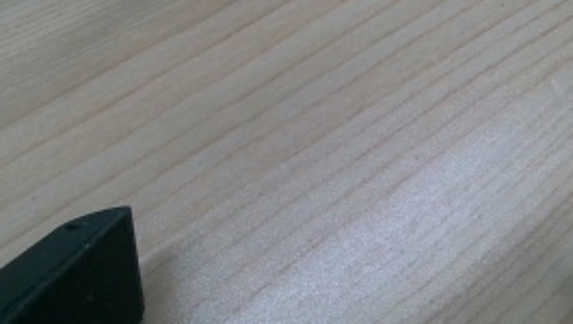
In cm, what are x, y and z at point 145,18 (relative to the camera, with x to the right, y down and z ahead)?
(-5.3, -5.4, 18.6)

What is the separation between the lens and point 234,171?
0.485 feet

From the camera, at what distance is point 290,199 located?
0.464ft

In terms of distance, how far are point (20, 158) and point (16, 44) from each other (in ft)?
0.172

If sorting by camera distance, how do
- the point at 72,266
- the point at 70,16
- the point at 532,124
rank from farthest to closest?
the point at 70,16 → the point at 532,124 → the point at 72,266

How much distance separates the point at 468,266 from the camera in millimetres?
126

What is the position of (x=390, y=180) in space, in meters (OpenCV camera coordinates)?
(0.032, 0.006, 0.142)

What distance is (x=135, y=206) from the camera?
0.144 meters

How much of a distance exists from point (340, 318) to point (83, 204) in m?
0.085

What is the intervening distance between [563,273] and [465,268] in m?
0.027

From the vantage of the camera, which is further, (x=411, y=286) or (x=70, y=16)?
(x=70, y=16)

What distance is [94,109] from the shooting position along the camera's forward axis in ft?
0.540

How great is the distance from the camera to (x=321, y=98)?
16.0cm

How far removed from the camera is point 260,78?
0.166m

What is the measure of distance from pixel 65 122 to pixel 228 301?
8.5 centimetres

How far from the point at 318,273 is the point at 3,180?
0.104m

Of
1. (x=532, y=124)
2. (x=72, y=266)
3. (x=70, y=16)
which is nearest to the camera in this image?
(x=72, y=266)

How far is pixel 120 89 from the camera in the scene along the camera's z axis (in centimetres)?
16.8

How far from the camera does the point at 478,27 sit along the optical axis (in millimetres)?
171

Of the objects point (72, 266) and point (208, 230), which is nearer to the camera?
point (72, 266)

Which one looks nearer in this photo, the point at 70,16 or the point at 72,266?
the point at 72,266

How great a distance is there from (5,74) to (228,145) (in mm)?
89

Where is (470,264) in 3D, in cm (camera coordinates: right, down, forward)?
(5.1, 2.9, 12.7)
